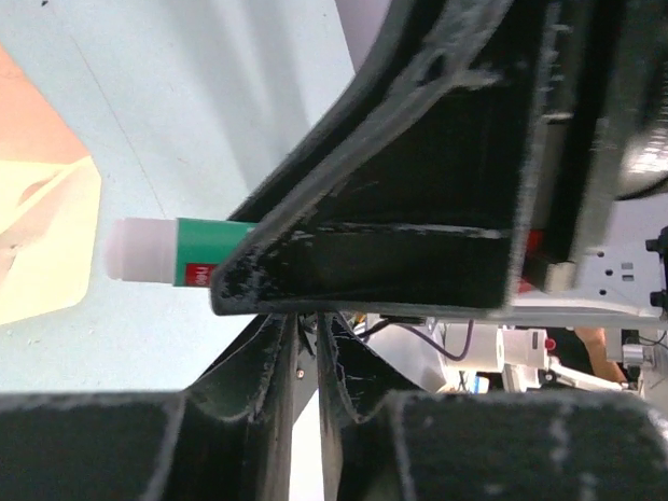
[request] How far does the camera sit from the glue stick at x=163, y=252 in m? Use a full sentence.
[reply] From the viewpoint of this photo, the glue stick at x=163, y=252 is 0.120 meters away.
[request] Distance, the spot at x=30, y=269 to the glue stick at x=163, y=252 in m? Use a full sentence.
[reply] The straight-line distance between the spot at x=30, y=269 and the glue stick at x=163, y=252 is 0.219 meters.
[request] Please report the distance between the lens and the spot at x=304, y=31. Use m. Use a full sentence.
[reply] Along the camera's viewing axis, the spot at x=304, y=31 is 0.583 meters out.
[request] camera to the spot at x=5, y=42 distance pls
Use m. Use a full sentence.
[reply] Relative to the camera, the spot at x=5, y=42 sits at a depth of 0.280 meters.
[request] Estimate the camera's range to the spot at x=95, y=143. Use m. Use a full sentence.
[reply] The distance from the camera to the spot at x=95, y=143 is 0.329 meters.
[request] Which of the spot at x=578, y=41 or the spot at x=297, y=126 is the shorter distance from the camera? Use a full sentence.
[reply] In this photo, of the spot at x=578, y=41 and the spot at x=297, y=126, the one closer to the camera is the spot at x=578, y=41.
